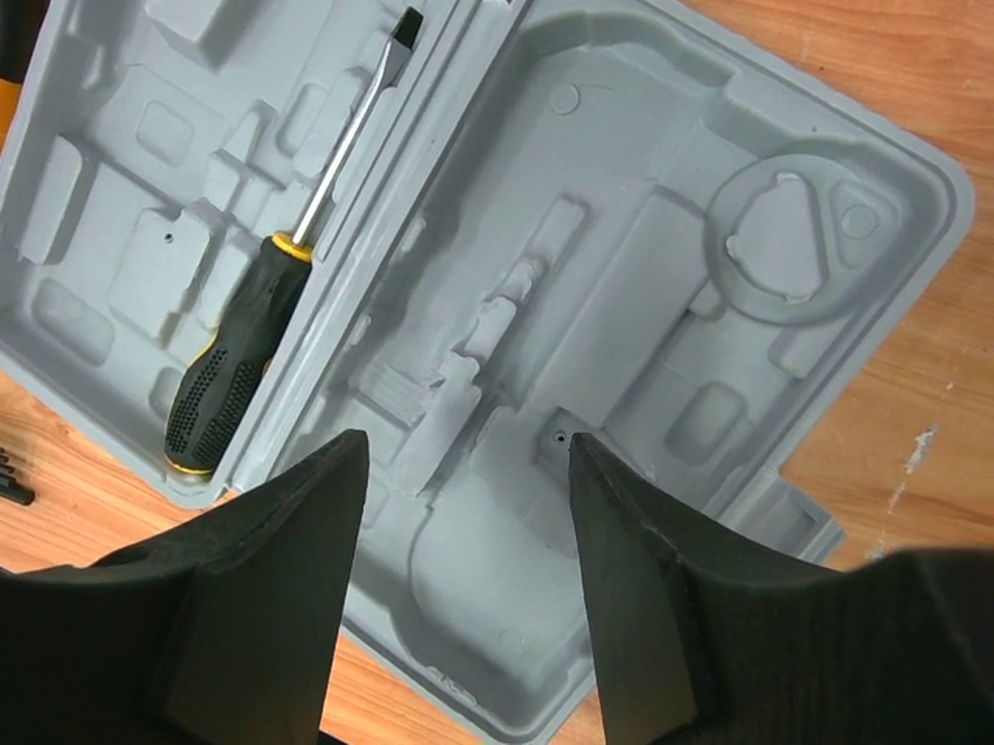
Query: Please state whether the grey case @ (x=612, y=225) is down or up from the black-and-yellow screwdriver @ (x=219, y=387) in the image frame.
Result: Up.
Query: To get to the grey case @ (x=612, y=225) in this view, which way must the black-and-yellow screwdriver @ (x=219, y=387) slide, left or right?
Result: Right.
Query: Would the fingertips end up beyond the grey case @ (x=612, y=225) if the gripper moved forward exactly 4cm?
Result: Nope.
